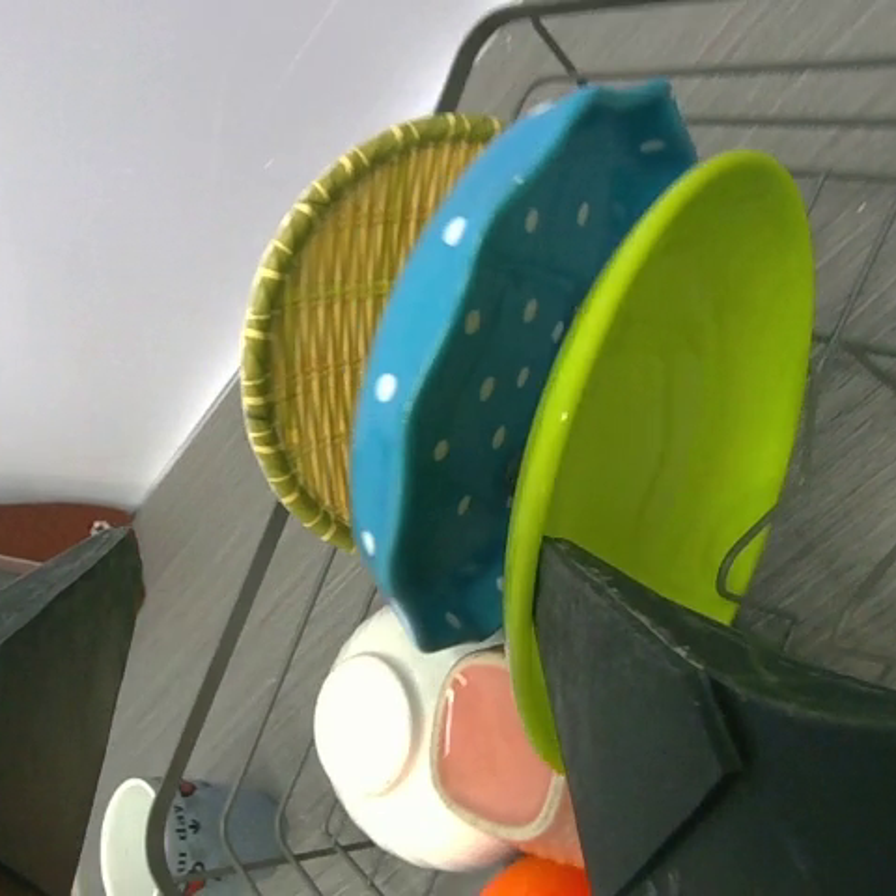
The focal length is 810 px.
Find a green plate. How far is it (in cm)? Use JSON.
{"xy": [674, 392], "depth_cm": 20.4}
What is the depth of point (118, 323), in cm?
58.7
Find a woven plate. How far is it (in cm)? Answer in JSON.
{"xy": [329, 355], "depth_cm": 30.3}
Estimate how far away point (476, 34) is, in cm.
33.6
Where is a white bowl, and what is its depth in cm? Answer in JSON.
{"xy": [376, 728], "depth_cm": 31.2}
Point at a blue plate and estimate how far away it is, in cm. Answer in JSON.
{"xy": [488, 318], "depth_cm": 20.4}
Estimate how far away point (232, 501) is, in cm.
59.1
